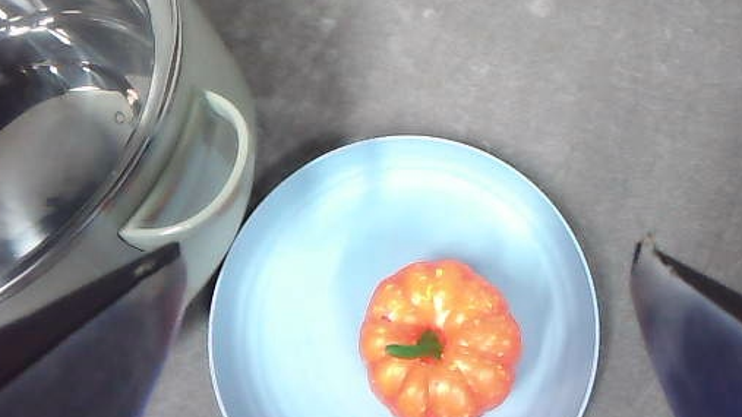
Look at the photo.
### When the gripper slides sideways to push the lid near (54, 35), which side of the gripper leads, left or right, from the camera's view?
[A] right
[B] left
[B] left

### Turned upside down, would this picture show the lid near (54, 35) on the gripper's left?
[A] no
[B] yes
[A] no

